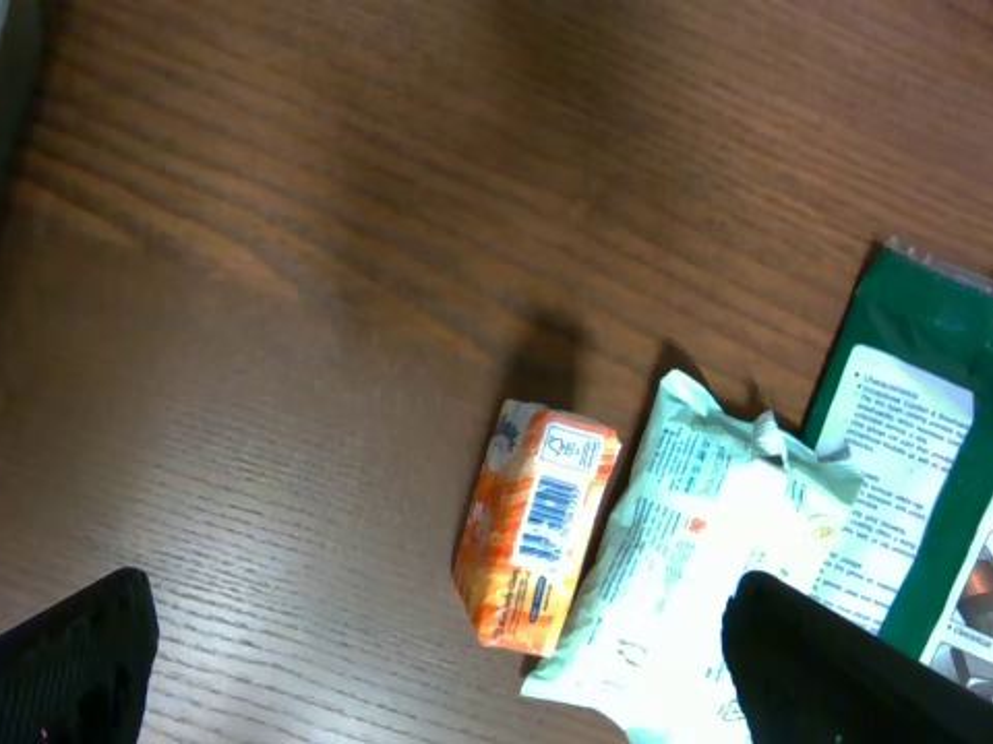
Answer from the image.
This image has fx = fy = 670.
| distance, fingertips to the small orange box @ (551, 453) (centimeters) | 11.4 |
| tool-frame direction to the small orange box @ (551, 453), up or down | down |
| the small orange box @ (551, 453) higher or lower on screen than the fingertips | higher |
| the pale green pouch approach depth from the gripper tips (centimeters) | 11.9 |
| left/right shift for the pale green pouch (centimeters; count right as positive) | 10.4 |
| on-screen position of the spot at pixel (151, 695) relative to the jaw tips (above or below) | below |
